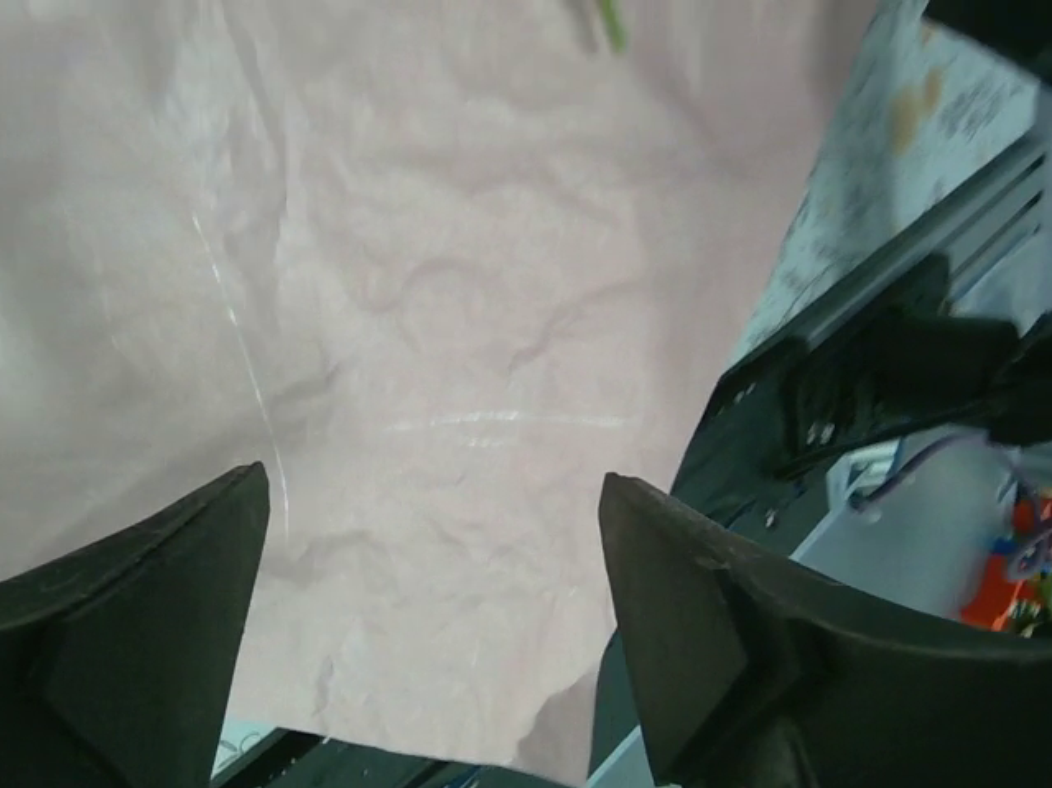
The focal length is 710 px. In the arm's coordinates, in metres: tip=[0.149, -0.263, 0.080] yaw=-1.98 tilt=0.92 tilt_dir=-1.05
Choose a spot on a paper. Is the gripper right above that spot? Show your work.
Paper: at (167, 239)
Where the gripper would land: (292, 435)
Offset right in the picture ≈ -0.032 m
Offset up in the picture ≈ 0.054 m
Picture right, in the arm's axes = (cos(yaw), sin(yaw)) = (cos(-1.98), sin(-1.98)) = (-0.398, -0.917)
Picture up, in the arm's axes = (-sin(yaw), cos(yaw)) = (0.917, -0.398)
Move = offset right × picture right + offset up × picture up = -0.032 × (-0.398, -0.917) + 0.054 × (0.917, -0.398) = (0.062, 0.008) m
Target = tip + move = (0.149, -0.263) + (0.062, 0.008) = (0.211, -0.255) m
Distance to move = √(0.062² + 0.008²) = 0.063 m
Lined up (within 0.02 m)? 0.063 ≥ 0.02, so no
